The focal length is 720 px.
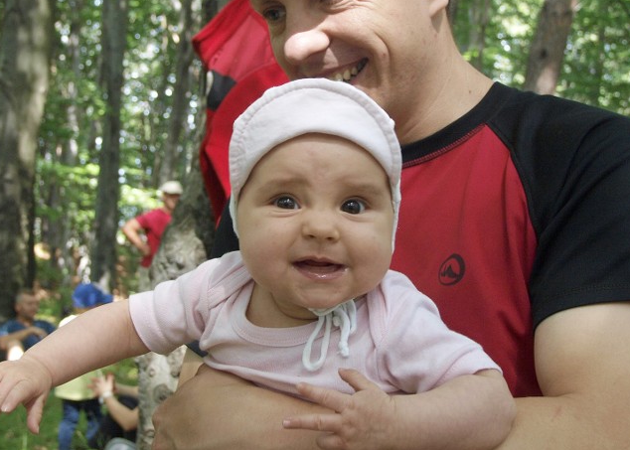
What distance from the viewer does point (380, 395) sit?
125cm

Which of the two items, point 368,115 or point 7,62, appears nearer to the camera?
point 368,115

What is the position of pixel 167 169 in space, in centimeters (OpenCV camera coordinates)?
(-343, -130, 1679)

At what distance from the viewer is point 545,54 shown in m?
7.93

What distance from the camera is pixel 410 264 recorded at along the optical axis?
1701 mm

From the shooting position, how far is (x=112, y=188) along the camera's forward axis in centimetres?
1448

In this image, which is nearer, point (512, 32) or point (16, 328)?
point (16, 328)

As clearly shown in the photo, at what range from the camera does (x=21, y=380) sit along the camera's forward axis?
1.48 metres

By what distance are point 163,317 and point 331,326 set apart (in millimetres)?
440

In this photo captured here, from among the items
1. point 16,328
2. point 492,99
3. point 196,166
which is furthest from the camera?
point 16,328

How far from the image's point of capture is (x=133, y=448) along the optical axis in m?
5.69

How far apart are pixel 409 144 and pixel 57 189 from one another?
2381cm

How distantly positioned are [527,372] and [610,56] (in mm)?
21470

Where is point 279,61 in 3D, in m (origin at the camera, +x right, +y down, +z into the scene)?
(-0.10, -0.46, 2.01)

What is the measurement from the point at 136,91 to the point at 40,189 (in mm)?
12138

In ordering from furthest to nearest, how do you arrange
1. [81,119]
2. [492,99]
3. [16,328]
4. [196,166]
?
[81,119] > [16,328] > [196,166] > [492,99]

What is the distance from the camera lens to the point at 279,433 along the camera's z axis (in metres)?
1.45

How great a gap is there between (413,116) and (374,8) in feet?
0.99

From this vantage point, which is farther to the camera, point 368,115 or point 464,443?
point 368,115

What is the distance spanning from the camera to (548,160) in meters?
1.57

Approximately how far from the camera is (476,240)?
1581 millimetres

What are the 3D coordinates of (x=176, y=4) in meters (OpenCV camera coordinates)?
(-3.97, -6.33, 20.54)

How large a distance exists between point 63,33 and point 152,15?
7.64 m
